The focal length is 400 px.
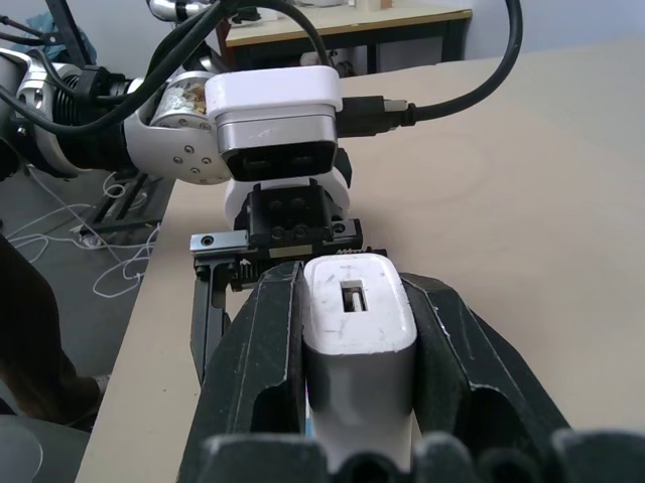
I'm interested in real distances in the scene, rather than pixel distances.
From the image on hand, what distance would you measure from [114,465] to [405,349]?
15.9 centimetres

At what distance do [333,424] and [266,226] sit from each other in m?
0.106

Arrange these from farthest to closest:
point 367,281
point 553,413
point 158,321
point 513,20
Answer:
1. point 158,321
2. point 513,20
3. point 367,281
4. point 553,413

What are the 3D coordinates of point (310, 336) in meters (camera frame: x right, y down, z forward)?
(-0.001, 0.018, 0.076)

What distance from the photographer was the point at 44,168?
0.819ft

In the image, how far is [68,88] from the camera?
0.229m

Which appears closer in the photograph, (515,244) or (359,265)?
(359,265)

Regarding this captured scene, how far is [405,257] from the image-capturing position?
10.07 inches

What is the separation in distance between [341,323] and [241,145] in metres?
0.083

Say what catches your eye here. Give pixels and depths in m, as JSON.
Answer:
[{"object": "white charger", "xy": [357, 342], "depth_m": 0.074}]

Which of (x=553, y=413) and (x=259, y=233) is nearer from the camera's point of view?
(x=553, y=413)

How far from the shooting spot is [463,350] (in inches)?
2.47

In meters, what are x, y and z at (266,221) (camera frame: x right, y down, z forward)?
(-0.022, -0.008, 0.174)

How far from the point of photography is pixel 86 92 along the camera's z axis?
22.7 centimetres

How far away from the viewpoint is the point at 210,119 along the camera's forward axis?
0.459 feet

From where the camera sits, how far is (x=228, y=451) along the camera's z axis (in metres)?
0.048

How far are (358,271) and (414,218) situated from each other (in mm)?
210

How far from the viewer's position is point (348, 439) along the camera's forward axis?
0.269 ft
